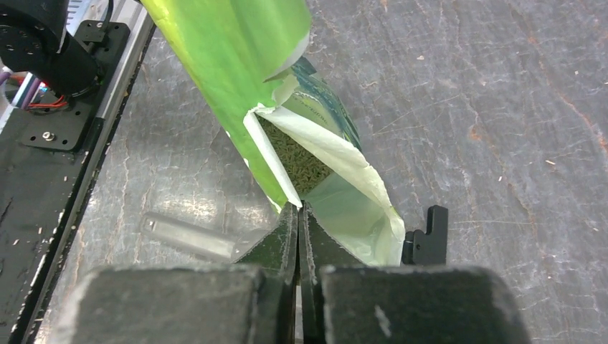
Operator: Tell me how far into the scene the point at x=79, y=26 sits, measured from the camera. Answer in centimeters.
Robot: Close to 42.9cm.
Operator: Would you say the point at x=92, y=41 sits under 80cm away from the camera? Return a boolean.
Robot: True
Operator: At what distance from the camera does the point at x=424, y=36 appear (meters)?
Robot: 0.426m, roughly.
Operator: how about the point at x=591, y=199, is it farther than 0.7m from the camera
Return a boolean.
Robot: False
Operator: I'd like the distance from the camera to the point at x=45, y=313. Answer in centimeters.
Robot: Maybe 30.8cm.
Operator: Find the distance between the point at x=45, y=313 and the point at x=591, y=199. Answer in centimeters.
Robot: They're about 58.9cm apart.
